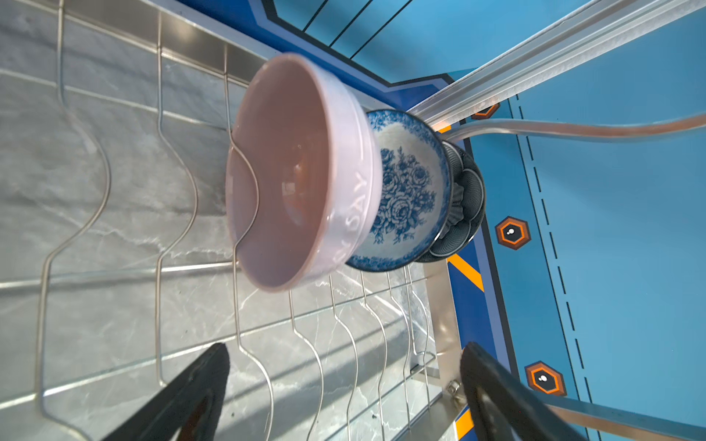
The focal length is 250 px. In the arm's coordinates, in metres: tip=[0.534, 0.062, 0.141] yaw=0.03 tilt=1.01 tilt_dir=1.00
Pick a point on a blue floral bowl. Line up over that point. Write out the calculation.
Blue floral bowl: pixel (415, 201)
Spot straight below the gripper: (235, 328)
Offset right in the image ≈ 0.108 m
Offset up in the image ≈ 0.097 m
Image right, in the arm's axes = (cos(yaw), sin(yaw)) = (cos(0.03), sin(0.03)) = (1.000, 0.030)
Image up, in the arm's axes = (-sin(yaw), cos(yaw)) = (-0.030, 1.000)
Move = offset right × image right + offset up × image up = 0.108 × (1.000, 0.030) + 0.097 × (-0.030, 1.000) = (0.105, 0.100) m
Goal = tip + move = (0.534, 0.062) + (0.105, 0.100) = (0.639, 0.162) m
Length of the move = √(0.105² + 0.100²) = 0.145 m
Lined up already (within 0.02 m)? 0.145 ≥ 0.02, so no
